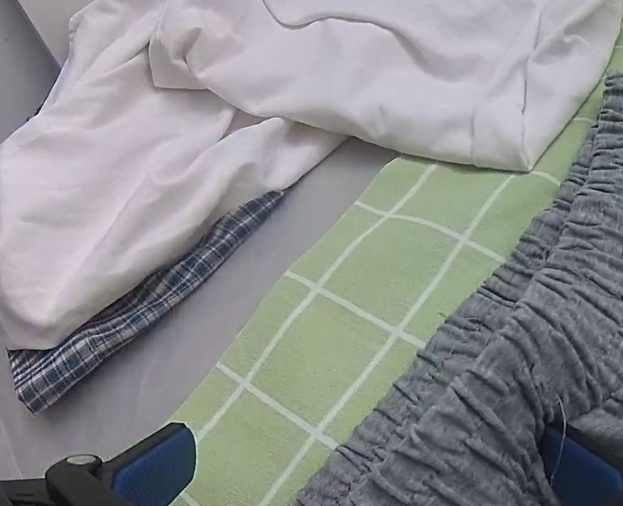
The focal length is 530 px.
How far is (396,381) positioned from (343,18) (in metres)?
0.232

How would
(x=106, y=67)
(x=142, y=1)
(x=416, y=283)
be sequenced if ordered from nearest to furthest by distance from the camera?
(x=416, y=283)
(x=106, y=67)
(x=142, y=1)

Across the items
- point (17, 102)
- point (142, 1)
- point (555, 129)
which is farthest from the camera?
point (17, 102)

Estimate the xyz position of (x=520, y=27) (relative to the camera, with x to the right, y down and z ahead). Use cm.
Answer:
(11.8, -13.5, 27.0)

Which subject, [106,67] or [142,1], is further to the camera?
[142,1]

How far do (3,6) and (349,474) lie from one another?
47.3 centimetres

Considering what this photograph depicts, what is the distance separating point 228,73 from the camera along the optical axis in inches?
11.75

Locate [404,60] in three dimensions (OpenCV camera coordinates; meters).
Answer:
(0.049, -0.108, 0.276)

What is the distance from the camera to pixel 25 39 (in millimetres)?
404

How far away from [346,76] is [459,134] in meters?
0.073

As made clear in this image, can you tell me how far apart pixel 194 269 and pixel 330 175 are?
0.274 ft

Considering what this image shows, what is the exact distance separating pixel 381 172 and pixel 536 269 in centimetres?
10.4

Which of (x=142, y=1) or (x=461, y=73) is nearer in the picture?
(x=461, y=73)

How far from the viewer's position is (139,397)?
0.214m

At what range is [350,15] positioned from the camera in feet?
0.982

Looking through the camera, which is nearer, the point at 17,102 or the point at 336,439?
the point at 336,439

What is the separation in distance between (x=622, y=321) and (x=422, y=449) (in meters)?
0.075

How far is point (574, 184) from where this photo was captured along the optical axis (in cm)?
18.9

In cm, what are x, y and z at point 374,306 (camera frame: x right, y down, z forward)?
(2.4, 2.1, 20.1)

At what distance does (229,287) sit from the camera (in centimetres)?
23.9

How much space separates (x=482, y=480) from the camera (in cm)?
12.5

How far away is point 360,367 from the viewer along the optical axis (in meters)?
0.185

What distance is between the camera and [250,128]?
0.274m
